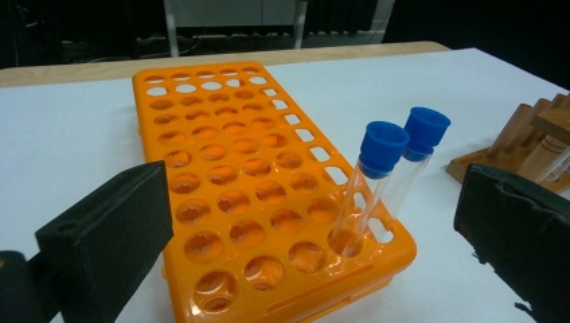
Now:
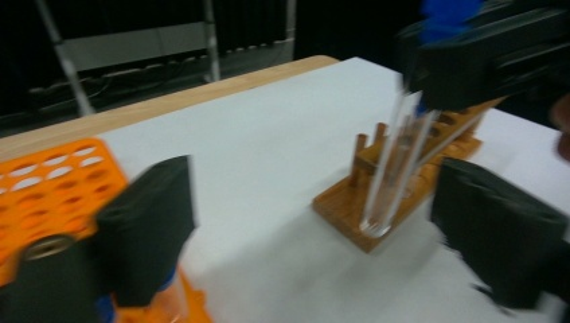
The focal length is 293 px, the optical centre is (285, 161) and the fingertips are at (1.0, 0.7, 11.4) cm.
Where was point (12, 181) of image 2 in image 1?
[199, 80]
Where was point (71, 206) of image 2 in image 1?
[255, 110]
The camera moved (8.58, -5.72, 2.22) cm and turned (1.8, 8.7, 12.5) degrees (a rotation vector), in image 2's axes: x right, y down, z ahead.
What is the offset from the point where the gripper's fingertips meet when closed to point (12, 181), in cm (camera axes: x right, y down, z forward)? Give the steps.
Match in image 1: (199, 80)
Lens distortion: small
Corrected for the turn = (199, 80) rotated by (-1.8, -8.7, -12.5) degrees = (133, 112)
Shift in x = 133 - 12 = 121 px
Pixels from centre = 133 - 285 = -152 px
Depth = (focal length · move right - pixels from centre · move ahead) / shift = (293 · 8.58 - (-152) · 2.22) / 121 = (2513.94 - (-337.44)) / 121 = 2851.38 / 121 = 23.6 cm
Right of the camera ≈ -22.2 cm
Down from the camera ≈ 1.6 cm
Offset = (right, down, depth) - fingertips = (-22.2, 1.6, 23.6) - (1.0, 0.7, 11.4) = (-23.2, 0.9, 12.2) cm
Between the fingers? no
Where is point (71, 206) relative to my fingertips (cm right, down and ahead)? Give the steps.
Match in image 1: (255, 110)
Lens distortion: small
Corrected for the turn = (255, 110) rotated by (-1.8, -8.7, -12.5) degrees = (200, 131)
Shift in x = 200 - 71 = 129 px
Pixels from centre = 200 - 285 = -85 px
Depth = (focal length · move right - pixels from centre · move ahead) / shift = (293 · 8.58 - (-85) · 2.22) / 129 = (2513.94 - (-188.7)) / 129 = 2702.64 / 129 = 21.0 cm
Right of the camera = (x - centre x) · depth / focal length = (71 - 285) · 21.0 / 293 = -15.3 cm
Down from the camera = (y - centre y) · depth / focal length = (206 - 161) · 21.0 / 293 = 3.2 cm
Offset = (right, down, depth) - fingertips = (-15.3, 3.2, 21.0) - (1.0, 0.7, 11.4) = (-16.3, 2.5, 9.6) cm
Between the fingers? no
